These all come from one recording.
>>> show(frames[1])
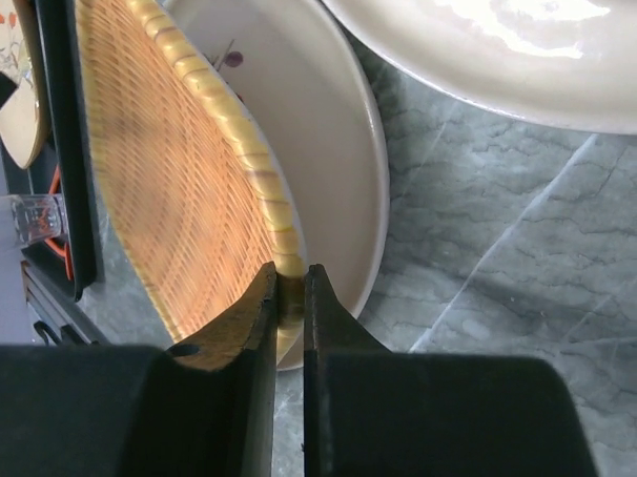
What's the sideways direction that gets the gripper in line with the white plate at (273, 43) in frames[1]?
left
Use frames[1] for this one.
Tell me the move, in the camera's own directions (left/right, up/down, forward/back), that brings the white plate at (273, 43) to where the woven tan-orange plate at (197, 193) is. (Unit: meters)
0.043 meters left / 0.066 meters down / 0.033 meters forward
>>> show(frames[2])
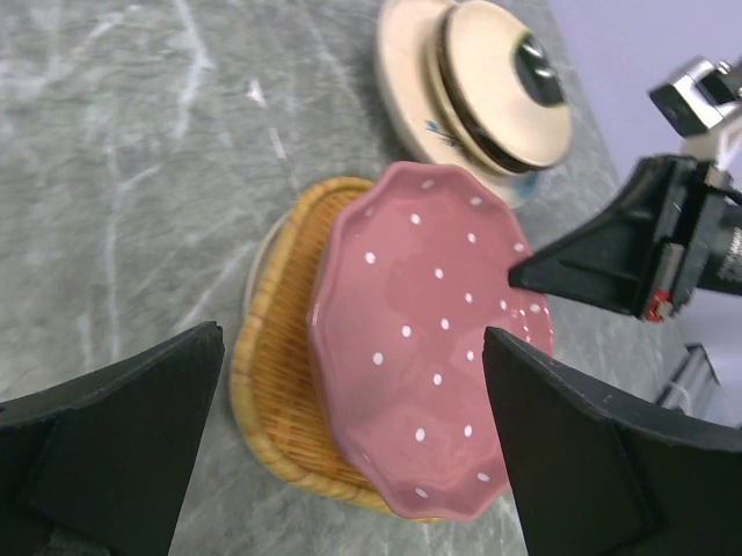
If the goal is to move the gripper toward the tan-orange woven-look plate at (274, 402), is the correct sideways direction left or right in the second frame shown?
left
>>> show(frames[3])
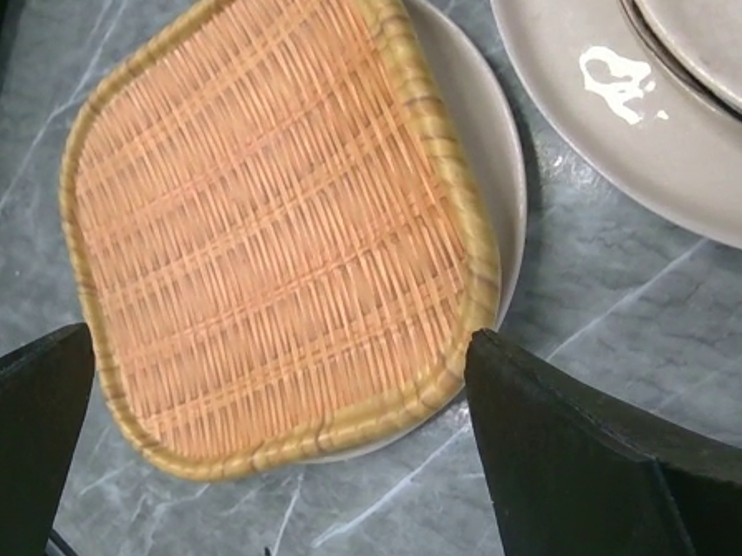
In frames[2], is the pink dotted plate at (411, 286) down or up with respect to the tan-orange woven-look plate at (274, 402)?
up
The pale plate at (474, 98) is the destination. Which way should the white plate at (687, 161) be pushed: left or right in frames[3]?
left
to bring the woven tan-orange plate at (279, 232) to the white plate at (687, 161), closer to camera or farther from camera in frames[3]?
closer
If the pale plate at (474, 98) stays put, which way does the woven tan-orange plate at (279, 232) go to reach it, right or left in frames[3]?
right
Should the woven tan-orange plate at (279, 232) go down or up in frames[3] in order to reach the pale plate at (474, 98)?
up
